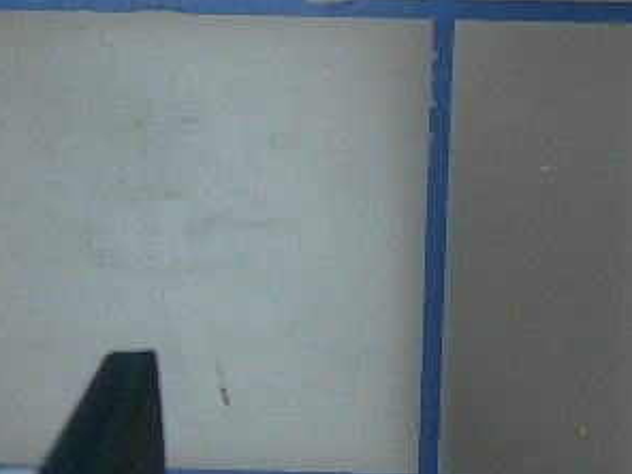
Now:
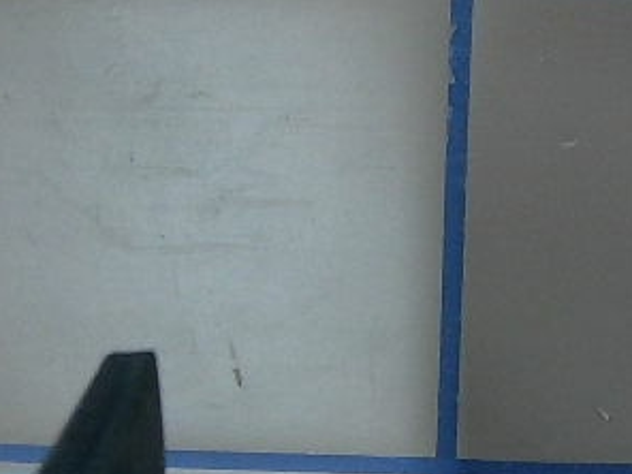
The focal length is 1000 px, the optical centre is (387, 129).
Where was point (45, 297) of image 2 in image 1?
[37, 317]
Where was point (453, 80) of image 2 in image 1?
[435, 104]
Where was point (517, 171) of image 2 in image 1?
[497, 193]
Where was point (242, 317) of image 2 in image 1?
[229, 335]
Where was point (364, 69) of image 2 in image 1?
[348, 94]
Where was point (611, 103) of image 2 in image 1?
[587, 127]
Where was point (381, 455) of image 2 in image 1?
[365, 472]
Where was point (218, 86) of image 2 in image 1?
[208, 110]
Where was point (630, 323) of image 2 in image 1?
[607, 341]
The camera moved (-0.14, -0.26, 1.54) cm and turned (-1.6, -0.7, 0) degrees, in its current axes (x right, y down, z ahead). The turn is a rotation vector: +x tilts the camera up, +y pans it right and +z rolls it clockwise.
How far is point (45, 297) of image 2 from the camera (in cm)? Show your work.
Match in image 1: (37, 317)
Lens distortion: small
With the camera's turn undone = (37, 317) rotated by (1.6, 0.7, 0) degrees = (52, 288)
Disparity in y = 288 - 297 = -9 px, too small to triangulate
Depth: about 47.8 cm
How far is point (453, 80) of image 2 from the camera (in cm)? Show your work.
Match in image 1: (435, 104)
Lens distortion: small
With the camera's turn undone = (435, 104) rotated by (1.6, 0.7, 0) degrees = (447, 76)
Disparity in x = 447 - 453 = -6 px, too small to triangulate
Depth: about 45.0 cm
